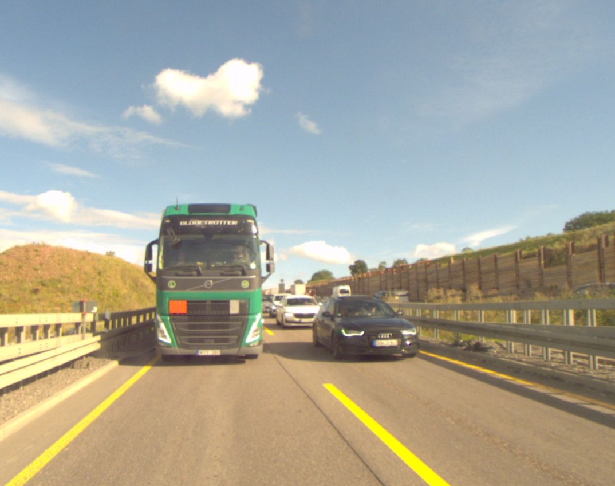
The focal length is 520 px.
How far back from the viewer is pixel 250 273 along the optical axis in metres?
11.8

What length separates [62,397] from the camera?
772 cm

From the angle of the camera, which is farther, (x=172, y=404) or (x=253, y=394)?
(x=253, y=394)

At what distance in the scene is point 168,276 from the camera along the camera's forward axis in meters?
11.1

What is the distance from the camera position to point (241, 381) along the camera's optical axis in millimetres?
9663

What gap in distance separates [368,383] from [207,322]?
3.66m

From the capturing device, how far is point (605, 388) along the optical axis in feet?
28.5

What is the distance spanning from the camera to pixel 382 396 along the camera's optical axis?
830 centimetres

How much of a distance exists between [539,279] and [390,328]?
31916 millimetres

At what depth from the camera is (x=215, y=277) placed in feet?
36.6

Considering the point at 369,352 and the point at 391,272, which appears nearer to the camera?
the point at 369,352

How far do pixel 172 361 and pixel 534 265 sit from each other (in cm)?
3512

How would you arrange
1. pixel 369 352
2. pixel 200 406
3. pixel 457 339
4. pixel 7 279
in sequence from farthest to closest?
pixel 7 279, pixel 457 339, pixel 369 352, pixel 200 406

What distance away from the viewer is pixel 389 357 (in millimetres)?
13223

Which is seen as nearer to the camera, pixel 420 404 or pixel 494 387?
pixel 420 404

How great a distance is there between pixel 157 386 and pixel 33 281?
69.9 m

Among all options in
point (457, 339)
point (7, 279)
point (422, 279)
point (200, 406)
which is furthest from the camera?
point (7, 279)

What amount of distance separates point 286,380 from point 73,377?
4313 millimetres

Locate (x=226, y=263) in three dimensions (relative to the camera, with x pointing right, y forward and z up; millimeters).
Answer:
(-2266, 13729, -551)

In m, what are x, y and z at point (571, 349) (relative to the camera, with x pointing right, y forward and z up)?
(4.54, 9.93, -1.92)

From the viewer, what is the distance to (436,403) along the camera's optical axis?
25.8ft

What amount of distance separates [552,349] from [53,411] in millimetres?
8840

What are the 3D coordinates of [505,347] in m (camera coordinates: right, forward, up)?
(4.77, 13.70, -2.64)
